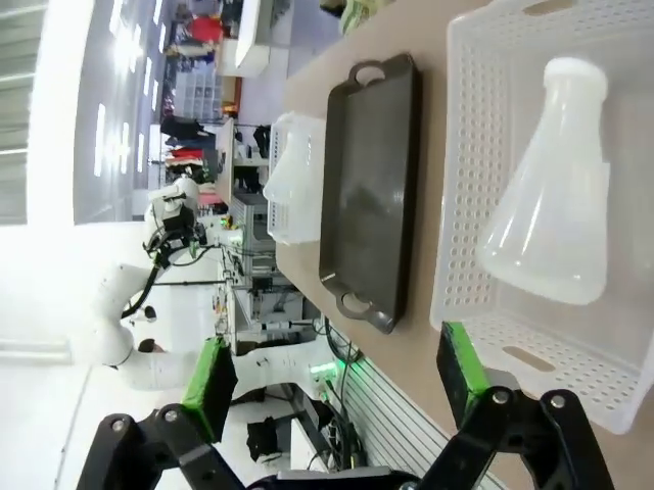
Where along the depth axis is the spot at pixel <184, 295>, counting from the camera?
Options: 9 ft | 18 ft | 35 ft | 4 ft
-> 9 ft
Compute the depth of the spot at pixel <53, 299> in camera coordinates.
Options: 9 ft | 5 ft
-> 9 ft
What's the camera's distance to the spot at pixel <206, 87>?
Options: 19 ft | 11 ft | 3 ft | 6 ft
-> 19 ft
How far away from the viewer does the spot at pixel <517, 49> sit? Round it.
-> 1 ft
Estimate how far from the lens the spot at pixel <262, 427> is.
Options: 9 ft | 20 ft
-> 9 ft
